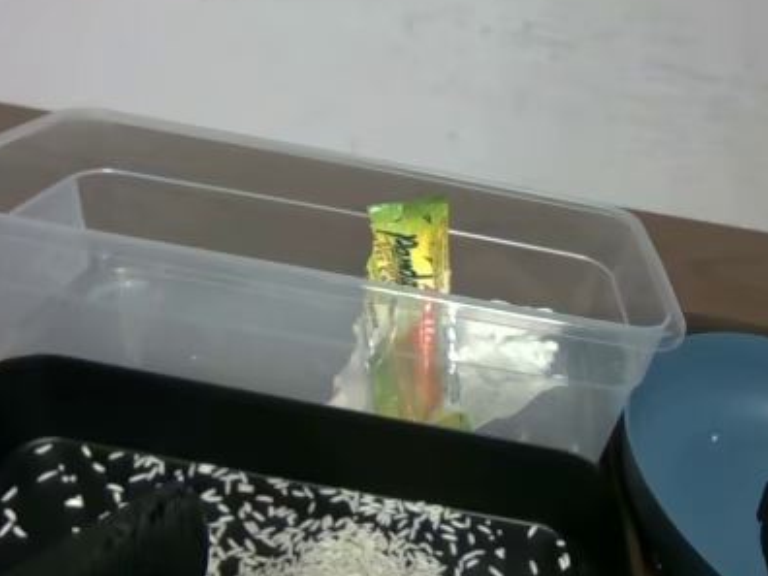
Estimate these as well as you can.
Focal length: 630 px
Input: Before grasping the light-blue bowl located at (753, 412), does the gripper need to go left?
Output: No
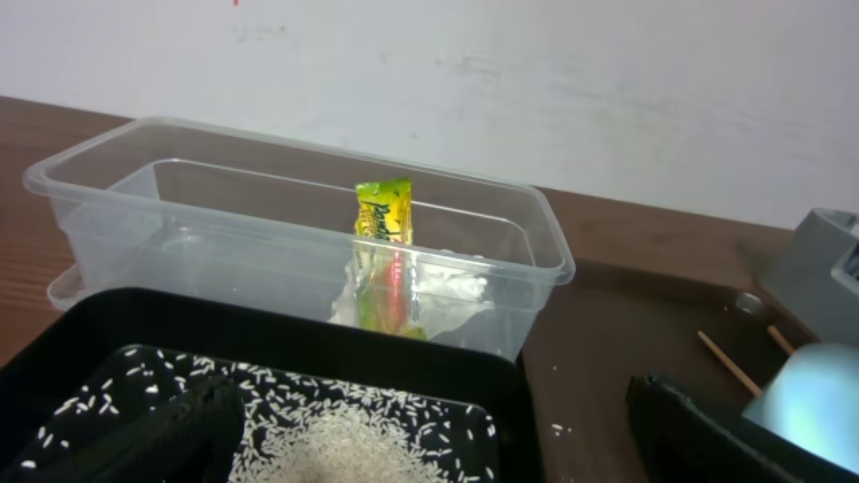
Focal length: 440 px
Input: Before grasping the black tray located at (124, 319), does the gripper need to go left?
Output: Yes
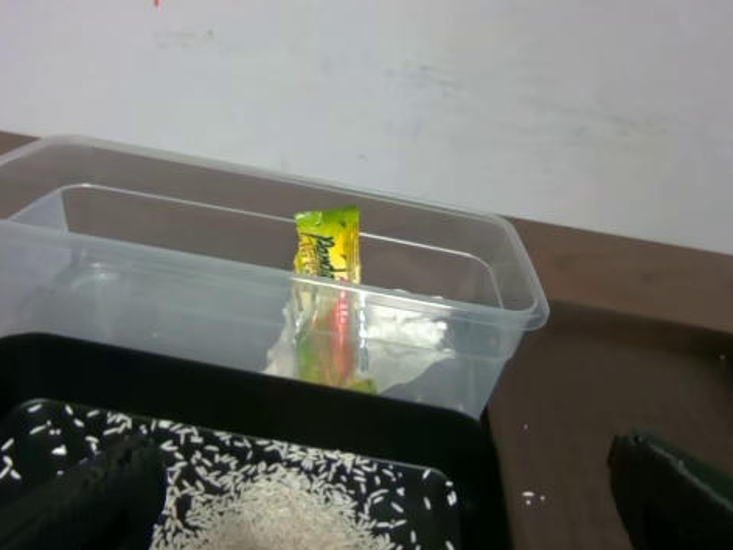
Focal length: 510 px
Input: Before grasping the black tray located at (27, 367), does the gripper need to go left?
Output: Yes
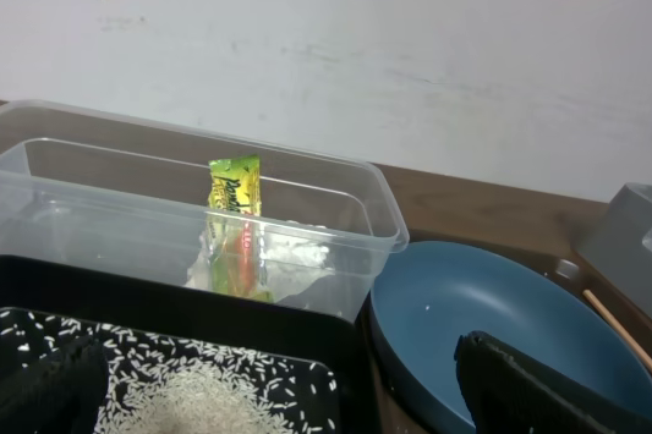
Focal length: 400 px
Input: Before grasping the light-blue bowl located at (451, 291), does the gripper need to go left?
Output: No
